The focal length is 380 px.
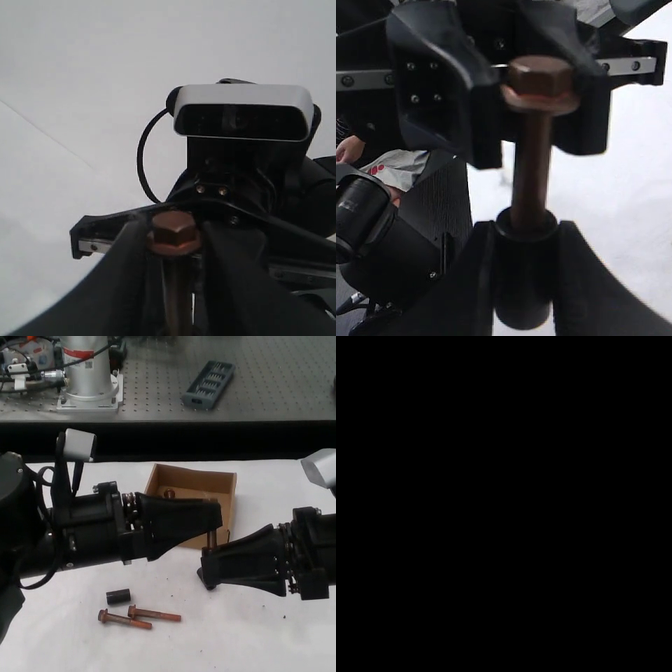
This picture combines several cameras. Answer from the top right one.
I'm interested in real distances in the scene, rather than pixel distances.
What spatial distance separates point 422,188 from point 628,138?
417 mm

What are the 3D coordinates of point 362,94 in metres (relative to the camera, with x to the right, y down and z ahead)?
(-0.057, -0.030, 0.157)

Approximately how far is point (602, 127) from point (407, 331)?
0.060m

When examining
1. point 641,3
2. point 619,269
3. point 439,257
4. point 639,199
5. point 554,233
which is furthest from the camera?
point 641,3

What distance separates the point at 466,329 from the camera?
0.067 metres

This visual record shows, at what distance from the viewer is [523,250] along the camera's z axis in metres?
0.101

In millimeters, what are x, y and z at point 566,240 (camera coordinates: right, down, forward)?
(16, 19, 99)

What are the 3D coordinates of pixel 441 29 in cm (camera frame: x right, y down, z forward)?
(-1.8, -4.0, 10.9)

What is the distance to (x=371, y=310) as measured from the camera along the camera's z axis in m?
0.552

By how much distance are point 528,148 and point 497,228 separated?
26 mm

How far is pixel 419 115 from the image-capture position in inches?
5.17

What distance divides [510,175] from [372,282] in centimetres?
22.8

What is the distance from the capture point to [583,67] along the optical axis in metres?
0.093

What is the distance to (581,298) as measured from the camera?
0.248 feet

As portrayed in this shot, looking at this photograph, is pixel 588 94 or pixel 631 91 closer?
pixel 588 94

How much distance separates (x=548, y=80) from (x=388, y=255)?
0.442m

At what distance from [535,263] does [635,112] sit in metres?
0.430

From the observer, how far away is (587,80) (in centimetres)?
9.1

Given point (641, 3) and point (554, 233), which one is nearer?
point (554, 233)

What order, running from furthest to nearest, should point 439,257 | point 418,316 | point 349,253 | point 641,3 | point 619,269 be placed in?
1. point 641,3
2. point 439,257
3. point 349,253
4. point 619,269
5. point 418,316

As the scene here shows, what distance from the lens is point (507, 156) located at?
0.614 m

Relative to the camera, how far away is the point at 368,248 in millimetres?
463

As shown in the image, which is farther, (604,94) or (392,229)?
(392,229)
